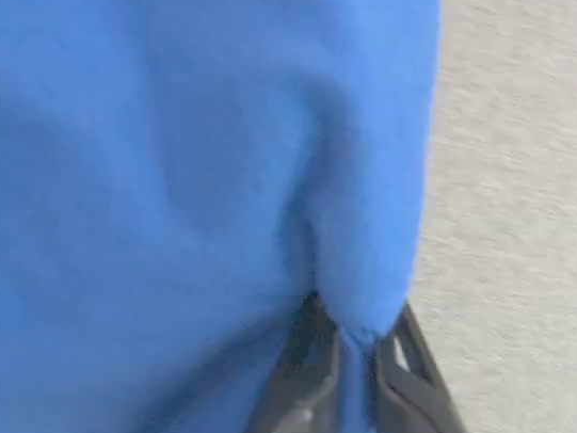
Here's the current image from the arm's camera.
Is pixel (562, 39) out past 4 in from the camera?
yep

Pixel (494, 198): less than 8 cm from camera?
nope

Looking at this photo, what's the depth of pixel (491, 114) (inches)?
It's 7.7 in away.

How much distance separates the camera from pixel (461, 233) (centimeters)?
That's 18.8 cm.

